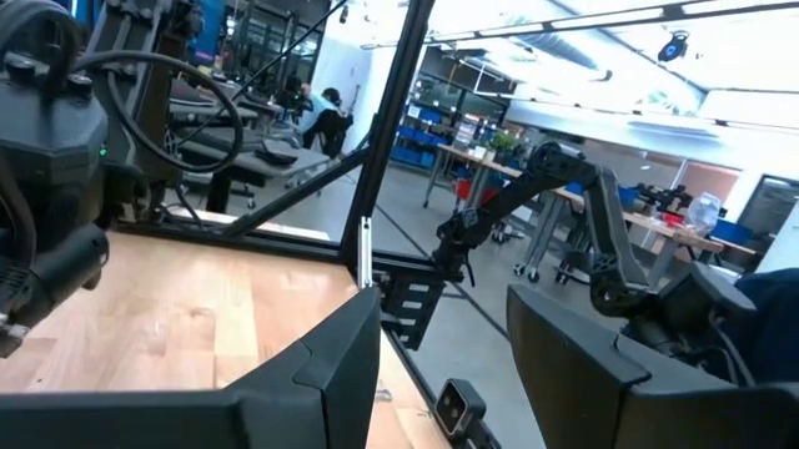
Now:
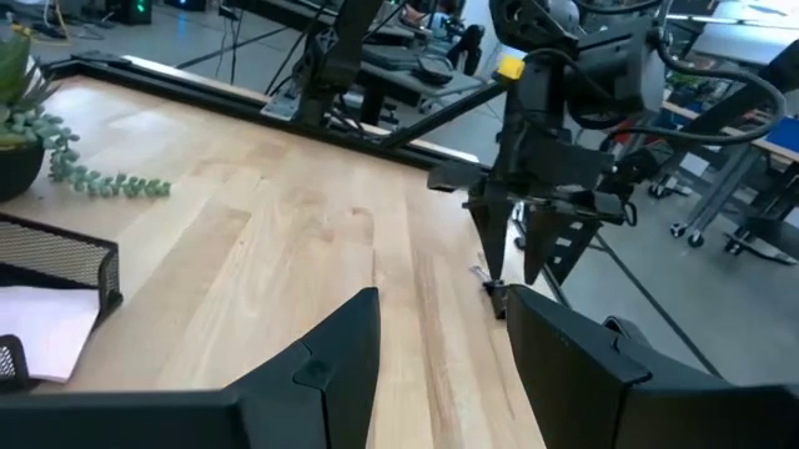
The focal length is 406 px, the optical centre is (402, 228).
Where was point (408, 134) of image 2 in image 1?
[252, 221]
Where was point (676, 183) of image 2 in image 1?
[511, 229]
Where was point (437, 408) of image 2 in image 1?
out of view
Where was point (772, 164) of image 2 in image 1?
[574, 206]
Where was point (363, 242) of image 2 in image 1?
[203, 348]
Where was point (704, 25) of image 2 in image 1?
[510, 101]
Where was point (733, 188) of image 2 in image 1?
[552, 230]
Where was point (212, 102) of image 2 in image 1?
hidden
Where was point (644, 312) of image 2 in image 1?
[503, 349]
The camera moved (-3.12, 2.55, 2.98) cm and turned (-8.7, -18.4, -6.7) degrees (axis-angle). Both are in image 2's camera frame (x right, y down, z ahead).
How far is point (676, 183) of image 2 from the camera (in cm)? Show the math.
In image 1: (511, 229)
Lens distortion: small
Corrected for the turn = (511, 229) rotated by (8.7, 18.4, 6.7) degrees = (675, 185)
Disparity in y = 185 - 183 = 2 px, too small to triangulate
Estimated depth ~ 447.4 cm
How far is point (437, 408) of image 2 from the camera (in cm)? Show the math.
In image 1: out of view, so can't triangulate
Estimated depth ~ 30.6 cm
